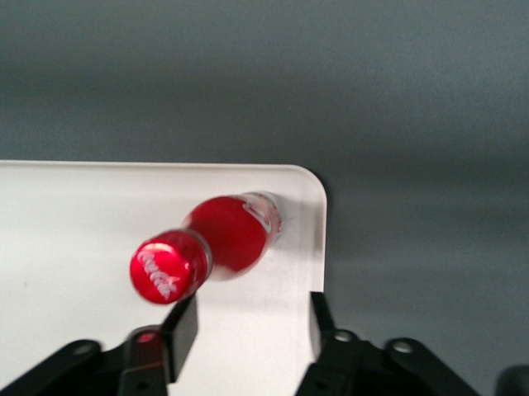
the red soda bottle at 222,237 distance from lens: 16.7 centimeters
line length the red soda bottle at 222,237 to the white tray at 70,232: 22.6 centimeters
